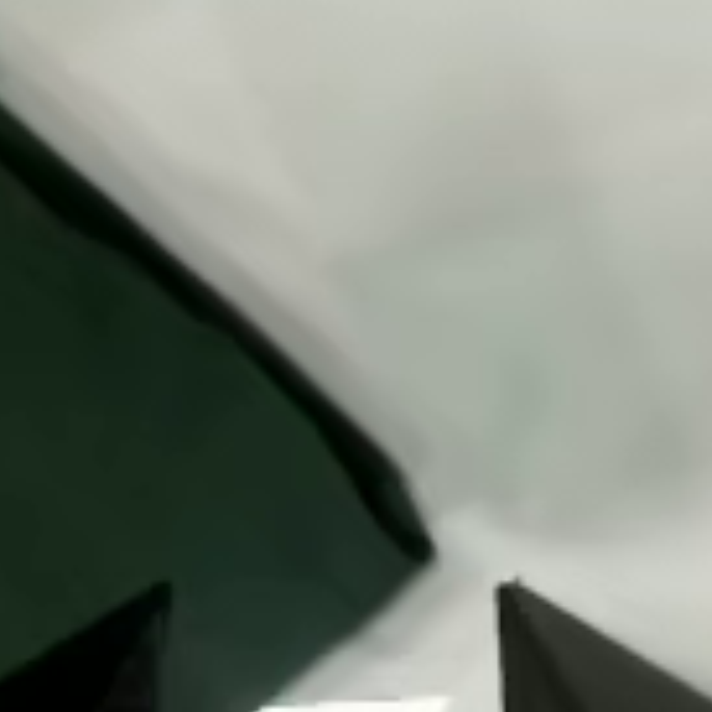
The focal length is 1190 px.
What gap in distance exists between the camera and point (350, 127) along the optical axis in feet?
0.537

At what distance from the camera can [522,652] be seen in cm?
17.7

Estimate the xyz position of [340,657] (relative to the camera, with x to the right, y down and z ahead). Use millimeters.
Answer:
(-3, 54, 211)

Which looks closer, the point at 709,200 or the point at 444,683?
the point at 709,200

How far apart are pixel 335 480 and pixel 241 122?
0.191 feet

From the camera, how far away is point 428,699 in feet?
0.663

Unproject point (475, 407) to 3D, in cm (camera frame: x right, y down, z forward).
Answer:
(1.7, 0.8, 17.2)

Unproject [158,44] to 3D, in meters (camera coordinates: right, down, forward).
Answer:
(-0.028, -0.045, 0.171)

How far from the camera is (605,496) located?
6.63 inches

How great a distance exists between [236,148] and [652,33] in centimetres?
6.1

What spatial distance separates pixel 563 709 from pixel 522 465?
0.035 metres

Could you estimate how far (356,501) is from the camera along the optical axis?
0.190m

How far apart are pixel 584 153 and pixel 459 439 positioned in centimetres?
4.8

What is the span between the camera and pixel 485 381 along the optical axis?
0.170 metres

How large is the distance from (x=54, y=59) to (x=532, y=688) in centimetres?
11.7

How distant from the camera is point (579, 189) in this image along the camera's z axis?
5.98 inches

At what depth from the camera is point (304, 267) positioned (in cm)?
17.5

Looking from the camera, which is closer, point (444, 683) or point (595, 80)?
point (595, 80)

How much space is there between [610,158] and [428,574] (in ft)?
0.250

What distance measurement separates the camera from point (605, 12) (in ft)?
0.461
